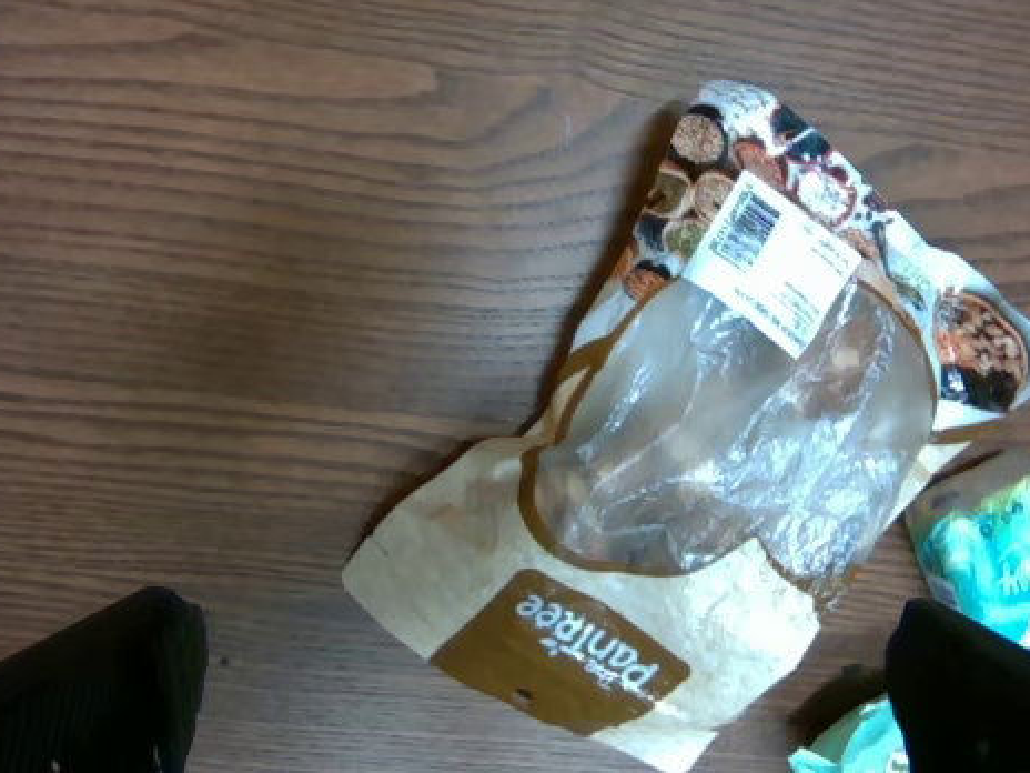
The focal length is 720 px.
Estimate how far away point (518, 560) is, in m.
0.225
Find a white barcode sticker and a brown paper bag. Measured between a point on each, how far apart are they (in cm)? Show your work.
White barcode sticker: pixel (771, 254), depth ≈ 22.1 cm
Brown paper bag: pixel (560, 627), depth ≈ 23.1 cm
Difference across the image ≈ 13.4 cm
Depth difference = 23.1 - 22.1 = 1.0 cm
Distance = sqrt(difference across the image^2 + depth difference^2) = sqrt(13.4^2 + 1.0^2) = 13.4 cm
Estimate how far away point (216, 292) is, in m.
0.250
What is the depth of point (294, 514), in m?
0.259
